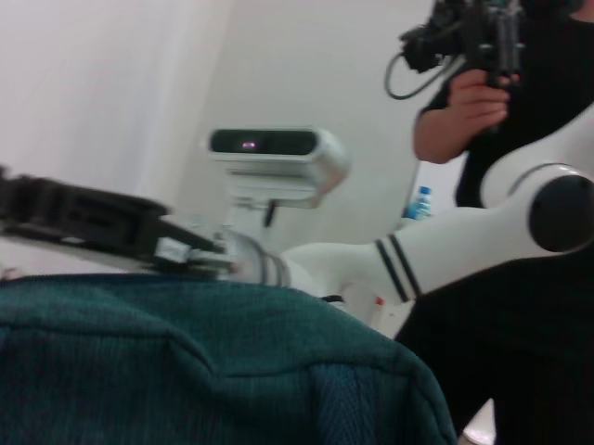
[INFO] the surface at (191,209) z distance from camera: 147 cm
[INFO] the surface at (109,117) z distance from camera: 96 cm
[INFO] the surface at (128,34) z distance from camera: 92 cm
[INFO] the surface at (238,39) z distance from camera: 146 cm
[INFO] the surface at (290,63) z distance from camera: 151 cm
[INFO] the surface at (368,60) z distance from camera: 157 cm
